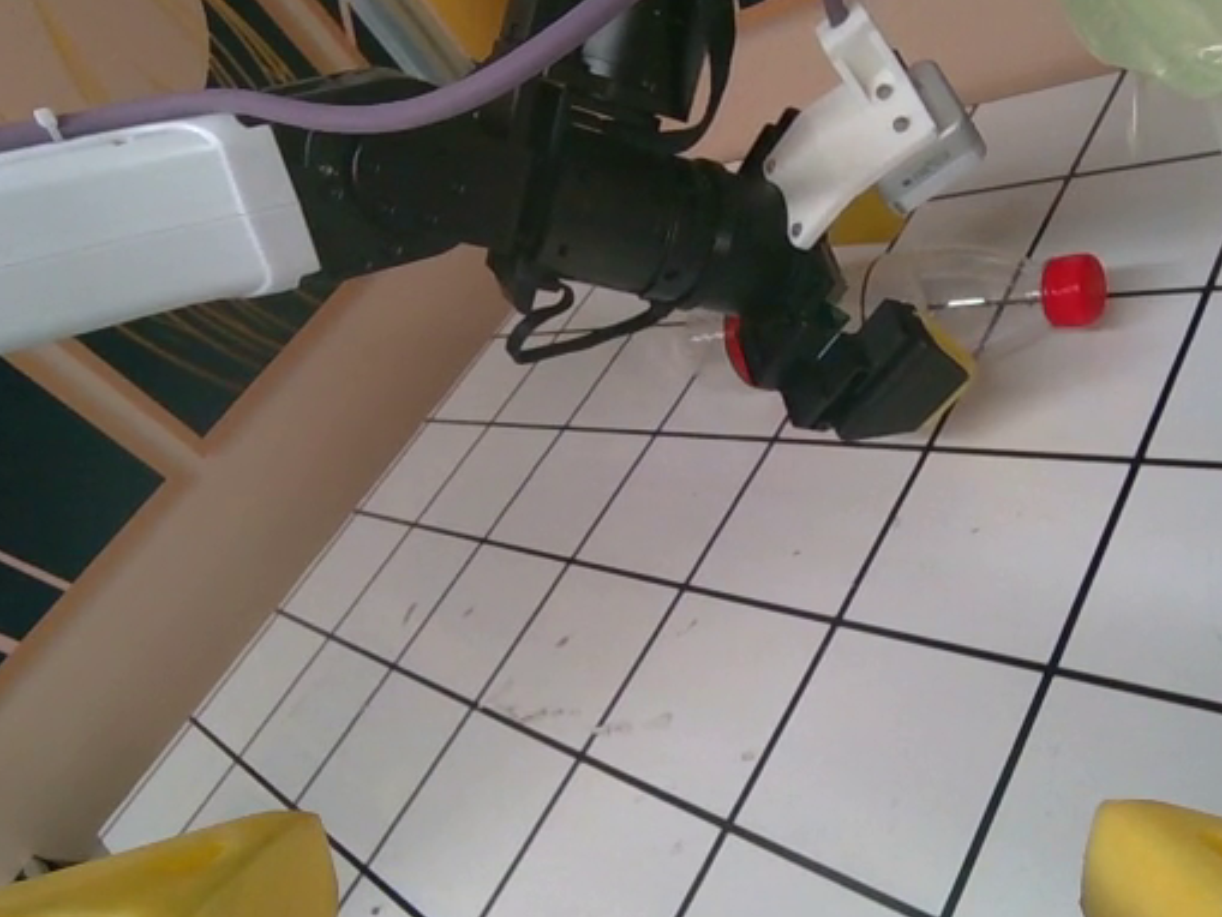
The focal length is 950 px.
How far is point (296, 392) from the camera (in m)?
0.822
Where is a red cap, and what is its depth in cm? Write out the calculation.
Pixel: (1074, 282)
Opposite edges: (1074, 255), (1074, 325)
Apparent size = 325 - 255 = 70 px
True size ≈ 3.0 cm
Distance = focal length × true size / apparent size = 950 × 3.0 / 70 = 40.7 cm
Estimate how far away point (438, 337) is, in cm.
91.0
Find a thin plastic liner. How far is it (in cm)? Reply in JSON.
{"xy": [1211, 6], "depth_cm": 14.0}
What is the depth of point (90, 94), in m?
0.706
